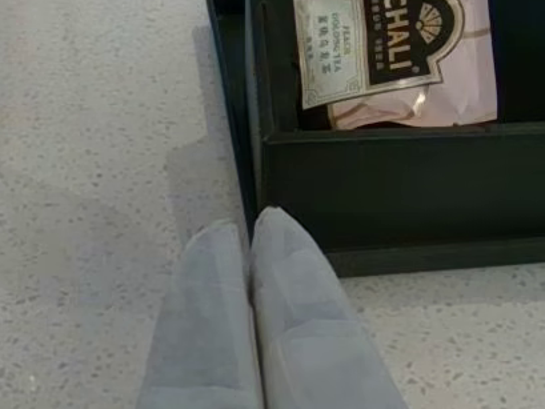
Compared with pixel (20, 261), is pixel (179, 127) farther from the camera? Return JSON. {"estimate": true}
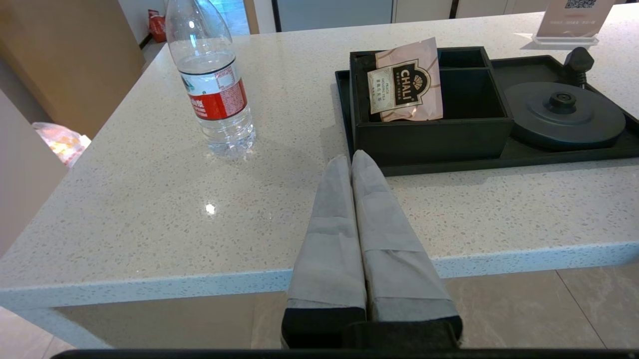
Compared with pixel (580, 339), is the black kettle tray near (526, 155) farther from the camera? Return JSON. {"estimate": false}
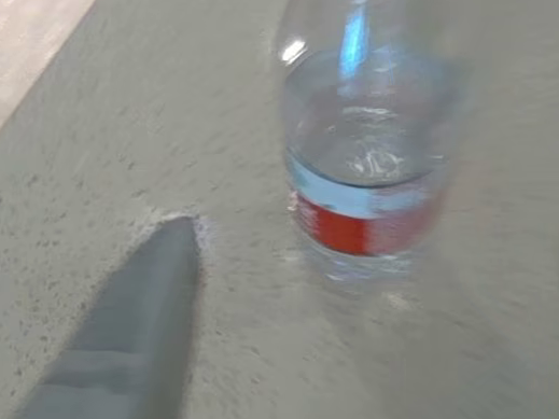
Compared with pixel (143, 100), is pixel (529, 271) farther from the camera? Return JSON. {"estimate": false}
